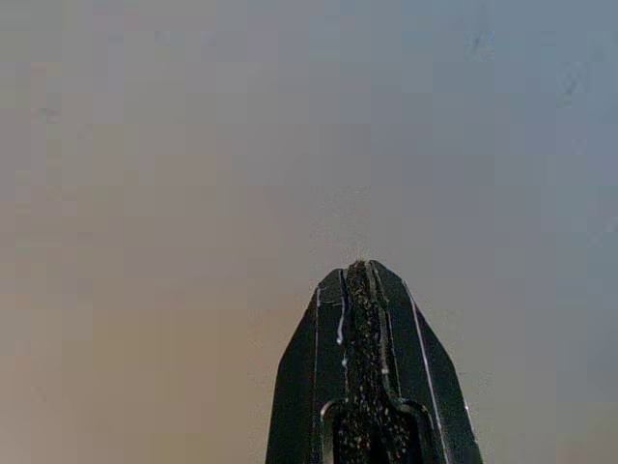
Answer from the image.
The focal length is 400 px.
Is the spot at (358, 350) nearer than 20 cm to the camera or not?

yep

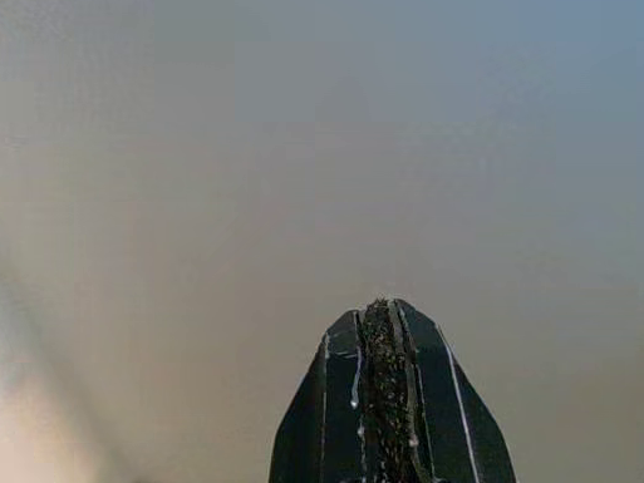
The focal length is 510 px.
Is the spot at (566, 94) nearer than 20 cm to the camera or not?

nope

